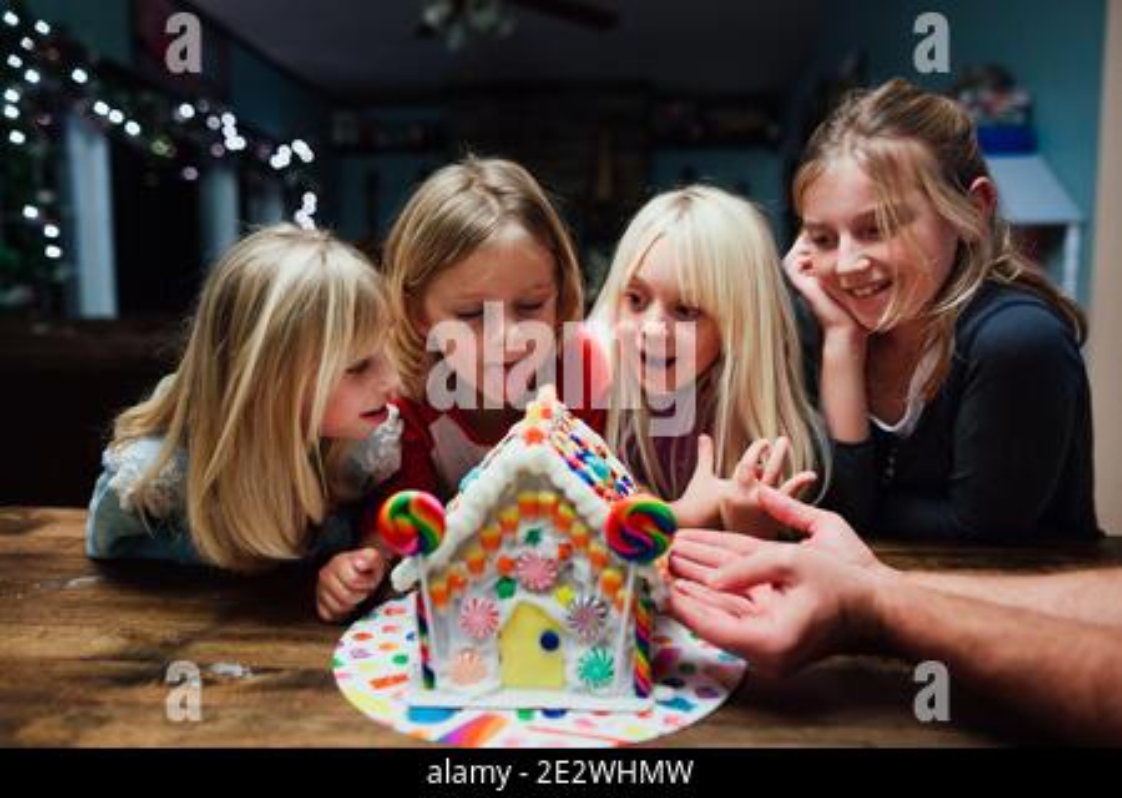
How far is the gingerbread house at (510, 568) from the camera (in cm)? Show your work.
Opposite edges: (546, 386), (546, 708)
Actual span ≈ 27.6 cm
Apparent span = 708 - 386 = 322 px
Focal length ≈ 920 px
Distance = focal length × actual span / apparent span = 920 × 27.6 / 322 = 78.9 cm
